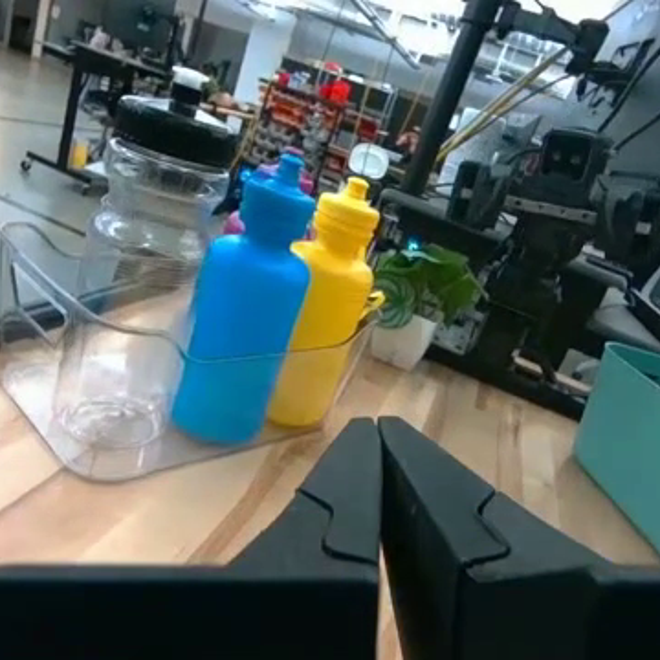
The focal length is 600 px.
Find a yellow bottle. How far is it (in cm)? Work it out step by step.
Position in the image: (345, 217)
Endpoints: (309, 425), (343, 190)
Apparent size = √((343 - 309)² + (425 - 190)²) = 237 px
Actual size ≈ 18.4 cm
Distance from the camera = focal length × actual size / apparent size = 600 × 18.4 / 237 = 46.6 cm
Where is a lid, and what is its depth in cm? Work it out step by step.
Position in the image: (275, 211)
Endpoints: (267, 175), (287, 242)
Apparent size = √((287 - 267)² + (242 - 175)²) = 70 px
Actual size ≈ 4.4 cm
Distance from the camera = focal length × actual size / apparent size = 600 × 4.4 / 70 = 37.7 cm
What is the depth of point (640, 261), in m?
0.512
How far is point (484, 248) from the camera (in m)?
1.051
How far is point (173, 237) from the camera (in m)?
0.328
